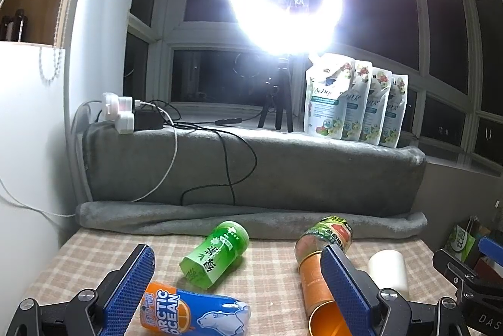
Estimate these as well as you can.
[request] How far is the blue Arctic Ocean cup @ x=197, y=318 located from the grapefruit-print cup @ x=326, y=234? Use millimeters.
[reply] 232mm or so.
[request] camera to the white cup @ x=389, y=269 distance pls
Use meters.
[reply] I'd estimate 0.286m.
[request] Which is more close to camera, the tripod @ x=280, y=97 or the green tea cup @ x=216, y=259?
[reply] the green tea cup
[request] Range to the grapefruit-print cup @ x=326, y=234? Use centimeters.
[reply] Its depth is about 34.6cm.
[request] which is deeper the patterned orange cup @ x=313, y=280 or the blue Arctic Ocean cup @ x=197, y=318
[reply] That's the patterned orange cup.
